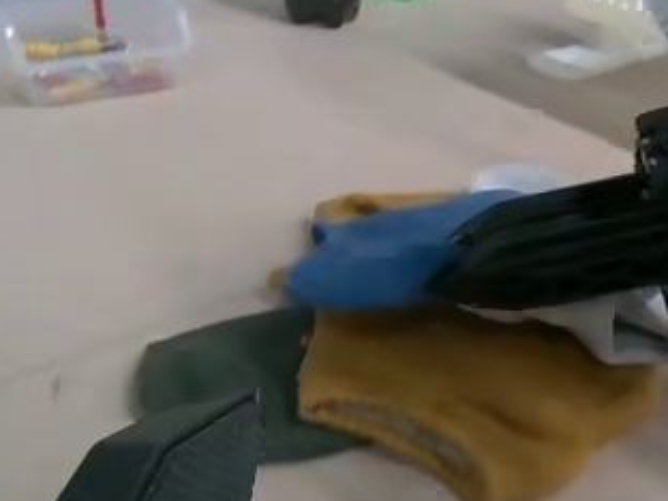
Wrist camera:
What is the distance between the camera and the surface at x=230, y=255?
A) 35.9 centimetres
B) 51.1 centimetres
A
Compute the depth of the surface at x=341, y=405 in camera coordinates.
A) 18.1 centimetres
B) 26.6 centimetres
B
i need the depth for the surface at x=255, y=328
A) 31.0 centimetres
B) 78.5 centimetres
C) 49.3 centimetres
A
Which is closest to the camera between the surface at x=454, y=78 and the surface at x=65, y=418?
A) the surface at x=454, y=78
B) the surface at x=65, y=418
B
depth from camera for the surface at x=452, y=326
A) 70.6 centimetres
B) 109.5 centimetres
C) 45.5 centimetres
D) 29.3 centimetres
D
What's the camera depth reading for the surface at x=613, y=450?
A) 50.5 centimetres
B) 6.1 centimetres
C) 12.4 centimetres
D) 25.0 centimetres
D
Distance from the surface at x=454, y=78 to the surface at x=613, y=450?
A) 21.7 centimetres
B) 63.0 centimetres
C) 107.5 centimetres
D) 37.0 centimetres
D
